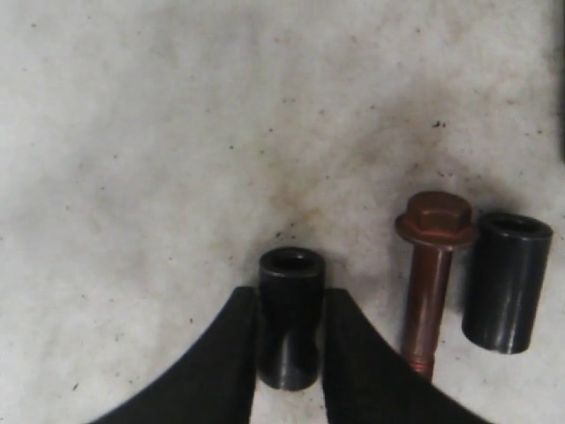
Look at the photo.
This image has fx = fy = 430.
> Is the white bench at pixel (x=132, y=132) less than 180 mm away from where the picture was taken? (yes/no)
yes
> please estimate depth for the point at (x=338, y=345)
90 mm
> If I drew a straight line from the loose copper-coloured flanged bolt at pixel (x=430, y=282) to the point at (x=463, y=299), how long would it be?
22 mm
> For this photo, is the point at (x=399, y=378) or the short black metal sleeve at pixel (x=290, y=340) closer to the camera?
the point at (x=399, y=378)
